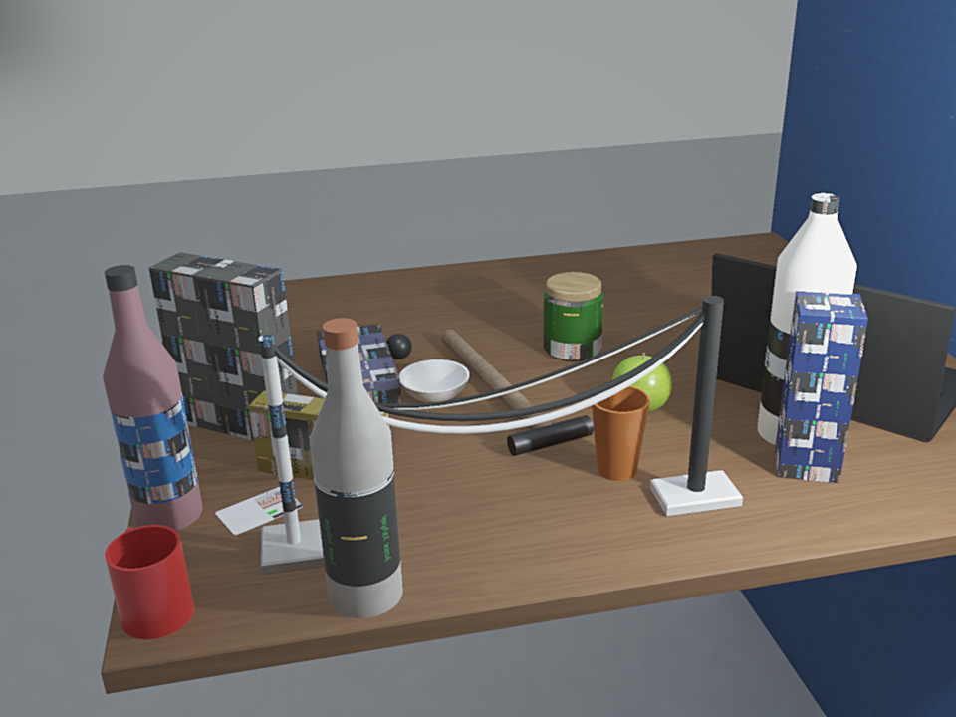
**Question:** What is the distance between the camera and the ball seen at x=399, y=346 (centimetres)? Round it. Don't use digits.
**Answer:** One hundred forty-four centimetres

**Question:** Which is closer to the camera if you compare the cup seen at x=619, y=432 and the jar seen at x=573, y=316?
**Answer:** The cup

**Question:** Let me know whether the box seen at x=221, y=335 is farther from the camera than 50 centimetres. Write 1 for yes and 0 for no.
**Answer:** 1

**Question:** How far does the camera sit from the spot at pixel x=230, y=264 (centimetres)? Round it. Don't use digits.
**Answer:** One hundred twenty-two centimetres

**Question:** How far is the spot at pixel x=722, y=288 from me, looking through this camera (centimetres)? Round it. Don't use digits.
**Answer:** One hundred thirty-one centimetres

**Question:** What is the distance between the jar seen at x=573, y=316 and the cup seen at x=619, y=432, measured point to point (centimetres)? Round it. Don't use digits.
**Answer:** Thirty-two centimetres

